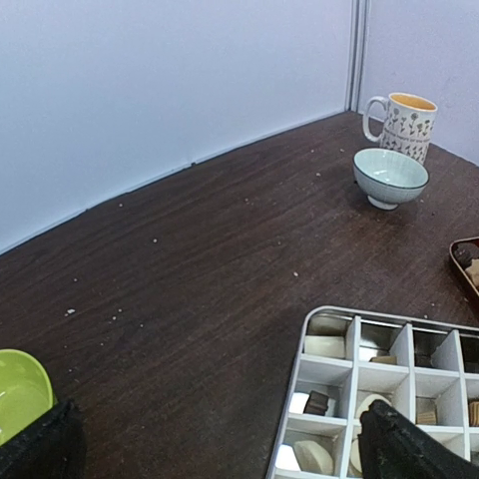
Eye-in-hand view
Scanning the photo from its left edge to its right, does the centre come after or before the white bowl located at (391, 187)?
Before
Which way should the green bowl located at (3, 391) be pushed to move it toward the nearest side edge of the photo, left or right?
Left
